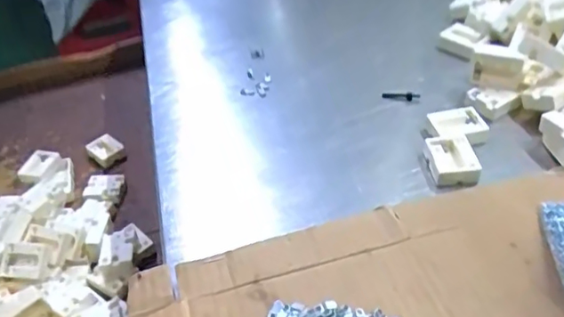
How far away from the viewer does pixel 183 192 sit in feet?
1.229

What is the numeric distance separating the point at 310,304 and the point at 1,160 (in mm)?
470

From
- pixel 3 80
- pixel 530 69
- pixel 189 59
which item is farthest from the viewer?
pixel 3 80

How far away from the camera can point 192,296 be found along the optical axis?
29.3 cm

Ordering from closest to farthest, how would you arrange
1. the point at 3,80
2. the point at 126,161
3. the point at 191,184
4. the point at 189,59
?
1. the point at 191,184
2. the point at 189,59
3. the point at 126,161
4. the point at 3,80

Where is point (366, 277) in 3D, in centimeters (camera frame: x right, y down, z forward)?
(4.5, 6.4, 29.4)

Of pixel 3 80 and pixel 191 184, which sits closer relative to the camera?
pixel 191 184

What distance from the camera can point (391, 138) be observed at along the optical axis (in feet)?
1.318

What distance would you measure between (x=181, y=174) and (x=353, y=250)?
5.67 inches

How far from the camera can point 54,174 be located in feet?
1.784

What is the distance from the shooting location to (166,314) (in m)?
0.284

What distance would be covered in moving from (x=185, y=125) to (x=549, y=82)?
10.77 inches

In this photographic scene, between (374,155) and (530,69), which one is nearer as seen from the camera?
(374,155)

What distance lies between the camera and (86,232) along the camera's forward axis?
1.544ft

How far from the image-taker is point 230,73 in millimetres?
475

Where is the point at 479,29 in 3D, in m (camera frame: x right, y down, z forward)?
(0.176, -0.114, 0.486)

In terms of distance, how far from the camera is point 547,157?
14.99 inches

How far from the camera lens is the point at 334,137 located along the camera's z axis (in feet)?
1.320

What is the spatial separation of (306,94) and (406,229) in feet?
0.551

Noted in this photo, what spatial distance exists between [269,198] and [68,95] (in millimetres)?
453

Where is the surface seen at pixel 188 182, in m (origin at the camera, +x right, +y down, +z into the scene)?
(-0.065, 0.017, 0.380)

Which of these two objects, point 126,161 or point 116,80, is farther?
point 116,80

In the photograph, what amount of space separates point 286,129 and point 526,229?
17.8cm
